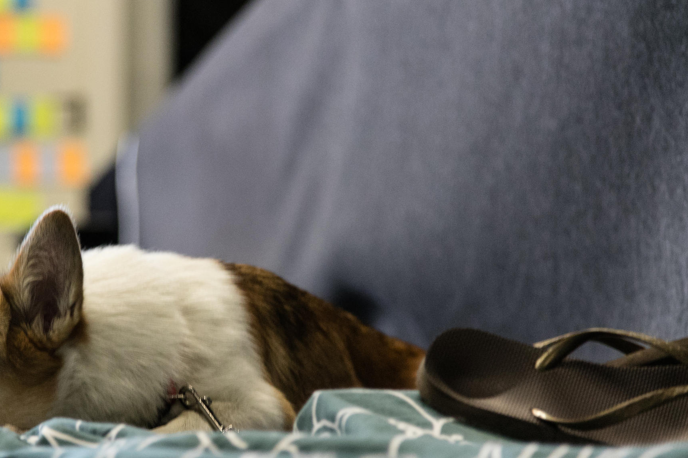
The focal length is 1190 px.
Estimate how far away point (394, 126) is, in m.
1.21
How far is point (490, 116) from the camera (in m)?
1.06
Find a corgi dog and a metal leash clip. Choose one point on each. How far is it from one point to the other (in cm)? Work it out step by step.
Corgi dog: pixel (124, 343), depth: about 97.9 cm
Metal leash clip: pixel (199, 406), depth: about 94.9 cm
Gap in the image plane: about 7.9 cm
Depth gap = 97.9 - 94.9 = 3.0 cm
Total distance = sqrt(gap in the image plane^2 + depth gap^2) = sqrt(7.9^2 + 3.0^2) = 8.5 cm
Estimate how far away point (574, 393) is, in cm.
81.5
